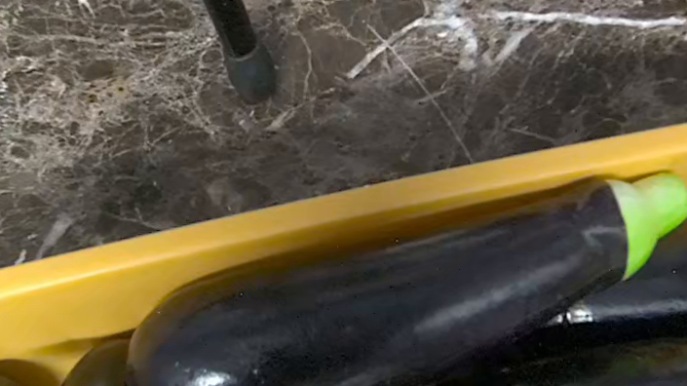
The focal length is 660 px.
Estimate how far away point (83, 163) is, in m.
0.263
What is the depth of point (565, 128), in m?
0.264
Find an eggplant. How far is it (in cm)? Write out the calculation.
Pixel: (261, 348)
Opposite edges: (132, 384), (648, 255)
Apparent size = sqrt((648 - 132)^2 + (384 - 255)^2) = 532 px
Actual size: about 14.3 cm
Depth = focal length * actual size / apparent size = 660 * 14.3 / 532 = 17.7 cm
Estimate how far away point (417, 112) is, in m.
0.267
